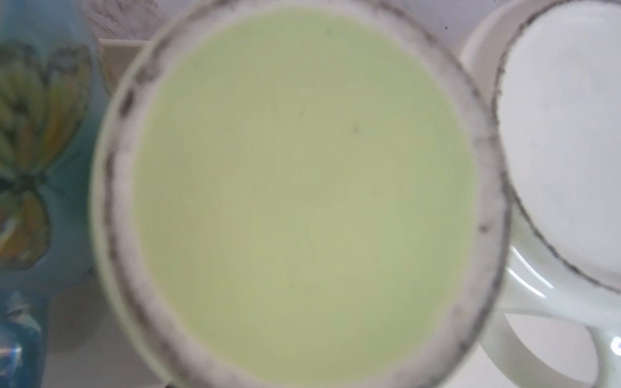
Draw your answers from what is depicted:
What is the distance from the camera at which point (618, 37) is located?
95 millimetres

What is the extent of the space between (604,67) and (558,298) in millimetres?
53

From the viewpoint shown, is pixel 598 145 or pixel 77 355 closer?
pixel 598 145

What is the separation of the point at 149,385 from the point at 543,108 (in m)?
0.15

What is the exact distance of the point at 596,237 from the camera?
84mm

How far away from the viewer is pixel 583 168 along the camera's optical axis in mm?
87

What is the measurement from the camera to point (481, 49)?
0.09m

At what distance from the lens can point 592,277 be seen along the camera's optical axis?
0.08 metres

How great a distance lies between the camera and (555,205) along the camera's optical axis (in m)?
0.08

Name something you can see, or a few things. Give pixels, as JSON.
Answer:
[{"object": "blue butterfly mug", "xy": [9, 171]}, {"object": "green mug", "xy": [301, 191]}]

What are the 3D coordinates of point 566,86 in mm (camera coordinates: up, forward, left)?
(24, 89, -59)

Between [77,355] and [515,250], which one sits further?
[77,355]

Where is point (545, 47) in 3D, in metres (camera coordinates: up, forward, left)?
(0.033, 0.090, -0.055)

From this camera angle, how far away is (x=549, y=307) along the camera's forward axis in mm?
84

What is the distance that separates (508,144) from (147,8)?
0.496ft

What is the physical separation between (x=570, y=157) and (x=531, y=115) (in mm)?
12

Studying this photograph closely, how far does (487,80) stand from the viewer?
0.09 m
